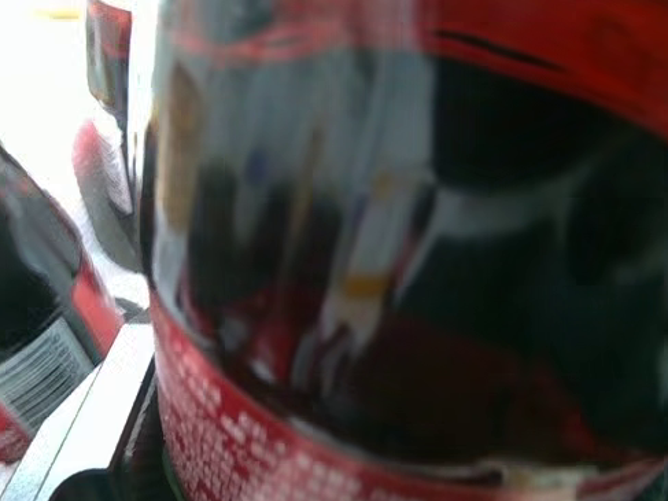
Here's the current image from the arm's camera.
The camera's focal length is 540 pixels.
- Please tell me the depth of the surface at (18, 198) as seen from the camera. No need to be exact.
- approx. 10 cm
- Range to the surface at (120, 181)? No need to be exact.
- approx. 15 cm
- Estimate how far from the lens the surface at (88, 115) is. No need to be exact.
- approx. 15 cm
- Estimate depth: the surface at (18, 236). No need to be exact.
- approx. 10 cm
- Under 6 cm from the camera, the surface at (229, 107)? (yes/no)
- yes
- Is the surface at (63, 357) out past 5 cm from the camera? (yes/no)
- yes
